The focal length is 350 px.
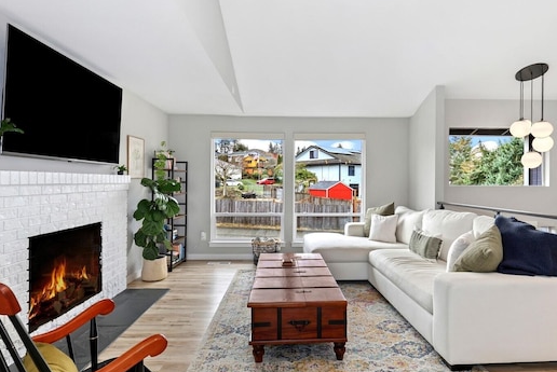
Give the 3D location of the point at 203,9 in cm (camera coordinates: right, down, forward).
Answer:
(-59, -140, 278)

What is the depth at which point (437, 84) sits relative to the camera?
4.54 meters

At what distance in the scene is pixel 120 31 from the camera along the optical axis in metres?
2.60

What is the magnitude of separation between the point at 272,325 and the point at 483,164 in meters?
4.23

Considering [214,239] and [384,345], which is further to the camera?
[214,239]

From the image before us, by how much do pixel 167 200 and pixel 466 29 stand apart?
3813mm

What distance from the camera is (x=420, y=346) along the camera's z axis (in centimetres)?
267

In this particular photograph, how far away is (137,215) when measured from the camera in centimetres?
429

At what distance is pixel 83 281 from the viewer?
133 inches

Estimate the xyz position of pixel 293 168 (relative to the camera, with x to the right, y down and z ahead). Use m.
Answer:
(0.24, -0.28, 5.66)

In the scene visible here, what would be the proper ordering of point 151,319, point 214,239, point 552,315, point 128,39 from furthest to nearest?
point 214,239 → point 151,319 → point 128,39 → point 552,315

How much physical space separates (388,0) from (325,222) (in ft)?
11.5

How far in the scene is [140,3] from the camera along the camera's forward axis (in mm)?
2209

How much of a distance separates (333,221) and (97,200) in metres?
3.49

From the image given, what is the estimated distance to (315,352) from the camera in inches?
102

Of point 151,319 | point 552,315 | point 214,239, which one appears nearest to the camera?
point 552,315

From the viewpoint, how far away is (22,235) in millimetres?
2511

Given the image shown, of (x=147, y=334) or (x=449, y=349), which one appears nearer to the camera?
(x=449, y=349)

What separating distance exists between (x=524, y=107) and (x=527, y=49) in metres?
1.53

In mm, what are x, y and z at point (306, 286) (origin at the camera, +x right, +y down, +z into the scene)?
(220, 793, 2828)

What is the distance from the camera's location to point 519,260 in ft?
7.86

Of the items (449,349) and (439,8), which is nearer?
(449,349)

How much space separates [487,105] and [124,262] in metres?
5.30
